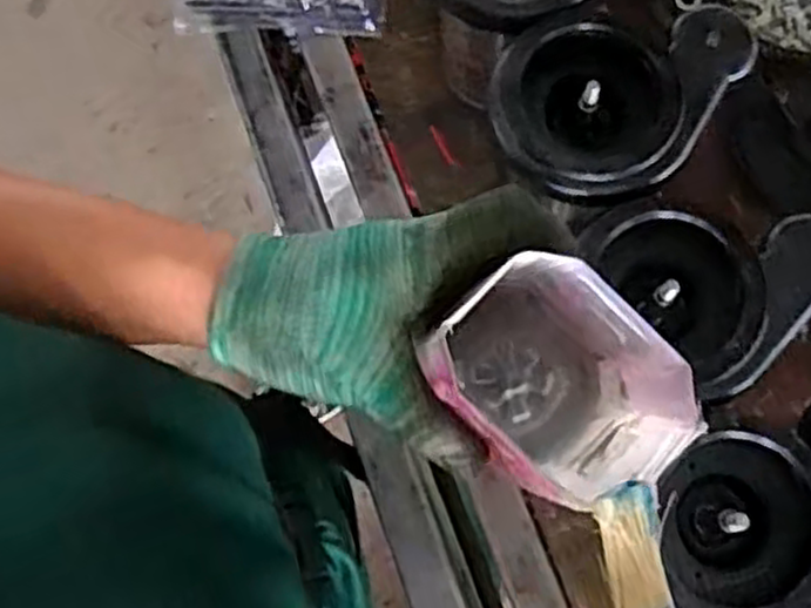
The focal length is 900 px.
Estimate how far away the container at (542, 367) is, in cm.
37.9
